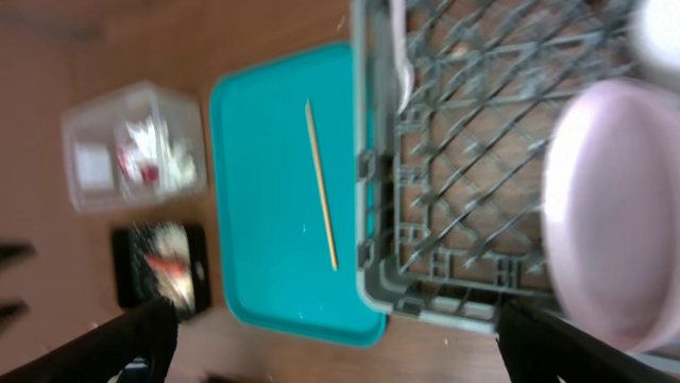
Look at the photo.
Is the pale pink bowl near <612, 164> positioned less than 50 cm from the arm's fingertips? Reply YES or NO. YES
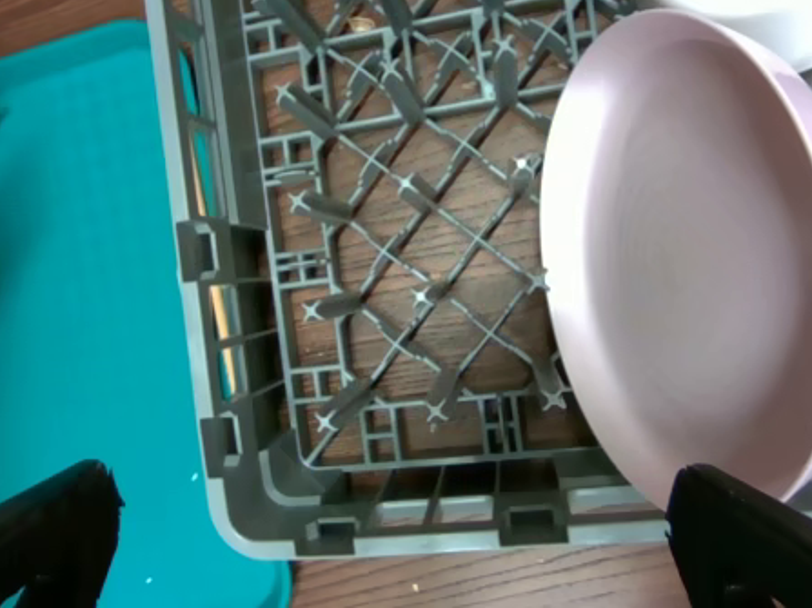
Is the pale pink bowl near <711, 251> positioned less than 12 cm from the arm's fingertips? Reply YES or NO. NO
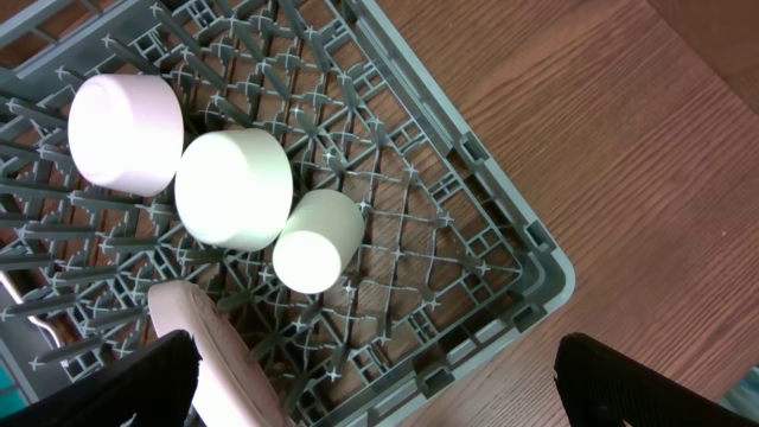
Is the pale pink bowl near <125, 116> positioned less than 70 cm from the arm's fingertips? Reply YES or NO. YES
